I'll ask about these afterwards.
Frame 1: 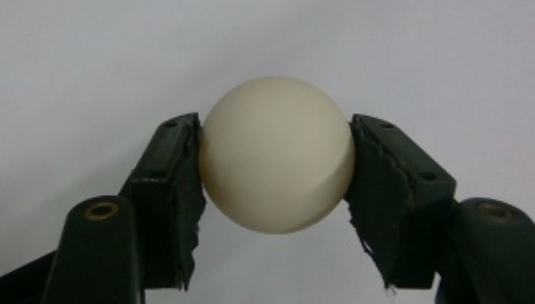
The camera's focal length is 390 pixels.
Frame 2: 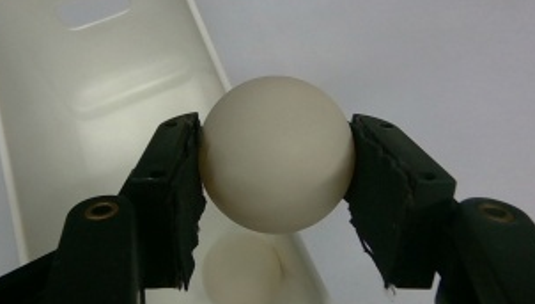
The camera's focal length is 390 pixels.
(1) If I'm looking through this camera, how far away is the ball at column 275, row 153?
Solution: 8.9 centimetres.
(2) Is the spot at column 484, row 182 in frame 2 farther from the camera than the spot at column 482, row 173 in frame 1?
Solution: Yes.
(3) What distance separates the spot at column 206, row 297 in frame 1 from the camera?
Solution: 18.2 centimetres.
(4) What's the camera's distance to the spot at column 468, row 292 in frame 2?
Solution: 6.8 centimetres.
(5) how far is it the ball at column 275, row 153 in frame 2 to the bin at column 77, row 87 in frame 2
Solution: 20.7 centimetres.
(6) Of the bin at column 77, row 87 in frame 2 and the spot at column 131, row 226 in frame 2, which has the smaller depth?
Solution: The spot at column 131, row 226 in frame 2.
